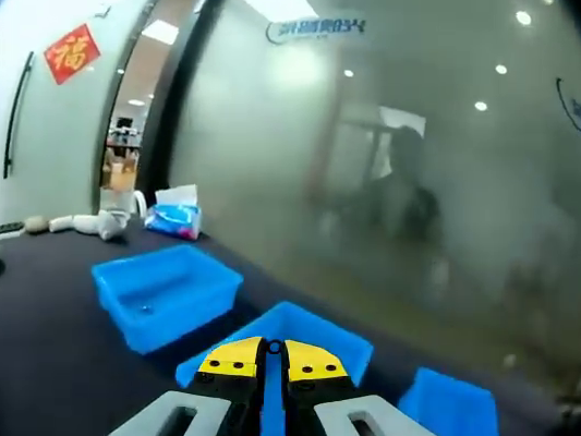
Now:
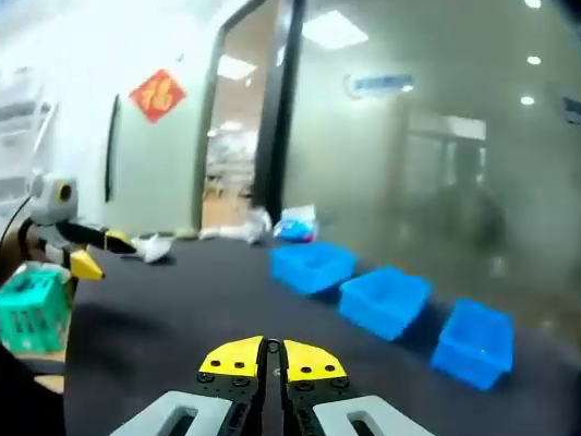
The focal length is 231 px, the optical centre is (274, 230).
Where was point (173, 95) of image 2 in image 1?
[87, 53]
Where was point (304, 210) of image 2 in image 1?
[184, 193]
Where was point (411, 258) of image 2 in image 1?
[333, 276]
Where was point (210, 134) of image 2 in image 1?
[119, 99]
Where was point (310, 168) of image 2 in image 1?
[203, 136]
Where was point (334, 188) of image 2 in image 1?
[228, 163]
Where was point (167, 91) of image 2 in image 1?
[81, 48]
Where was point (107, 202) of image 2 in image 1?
[5, 177]
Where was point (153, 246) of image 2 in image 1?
out of view
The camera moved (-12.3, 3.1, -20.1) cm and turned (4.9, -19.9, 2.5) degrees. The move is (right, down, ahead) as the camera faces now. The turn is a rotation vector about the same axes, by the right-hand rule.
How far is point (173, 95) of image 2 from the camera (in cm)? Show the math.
In image 1: (87, 53)
Lens distortion: too large to triangulate
Depth ~ 138.7 cm
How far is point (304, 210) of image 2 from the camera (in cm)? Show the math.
In image 1: (184, 193)
Lens distortion: too large to triangulate
Depth ~ 74.1 cm
